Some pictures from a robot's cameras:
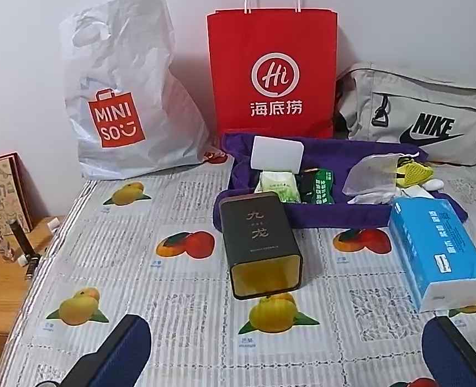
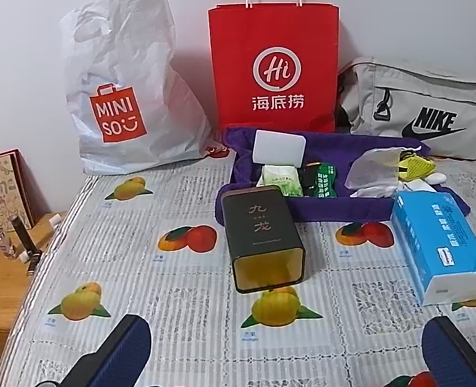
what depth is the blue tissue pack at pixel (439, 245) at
33.8 centimeters
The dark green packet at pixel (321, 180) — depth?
53.9 centimeters
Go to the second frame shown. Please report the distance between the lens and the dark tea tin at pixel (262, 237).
37.1 centimeters
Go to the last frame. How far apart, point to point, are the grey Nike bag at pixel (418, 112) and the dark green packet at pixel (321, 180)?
25.2 centimeters
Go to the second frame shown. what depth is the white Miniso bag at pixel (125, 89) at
50.6 centimeters
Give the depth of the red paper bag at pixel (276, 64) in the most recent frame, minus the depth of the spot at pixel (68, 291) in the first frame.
17.0 centimeters
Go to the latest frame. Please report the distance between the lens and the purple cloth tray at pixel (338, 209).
46.3 centimeters
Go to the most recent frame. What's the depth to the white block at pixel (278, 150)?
55.3 centimeters
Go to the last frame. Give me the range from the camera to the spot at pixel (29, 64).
65.3 centimeters
